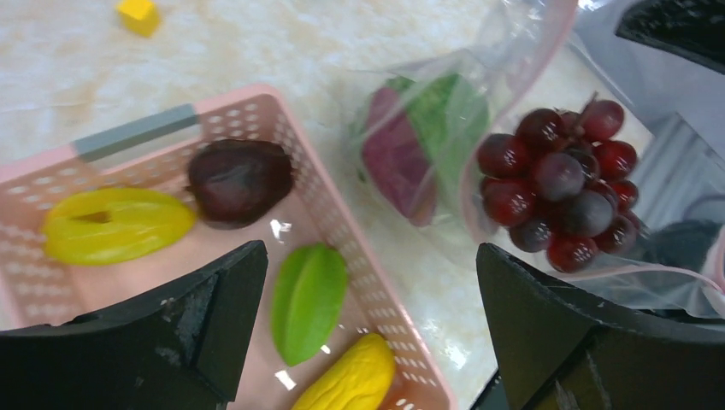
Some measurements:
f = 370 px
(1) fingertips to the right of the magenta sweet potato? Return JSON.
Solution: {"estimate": false}
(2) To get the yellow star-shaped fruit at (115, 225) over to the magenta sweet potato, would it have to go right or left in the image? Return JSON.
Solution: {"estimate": "right"}
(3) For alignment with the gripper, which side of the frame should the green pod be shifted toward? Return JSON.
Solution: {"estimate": "right"}
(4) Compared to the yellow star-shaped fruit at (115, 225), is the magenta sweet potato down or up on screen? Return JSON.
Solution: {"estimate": "up"}
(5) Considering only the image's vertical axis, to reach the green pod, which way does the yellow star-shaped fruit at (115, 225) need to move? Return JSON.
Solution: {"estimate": "down"}
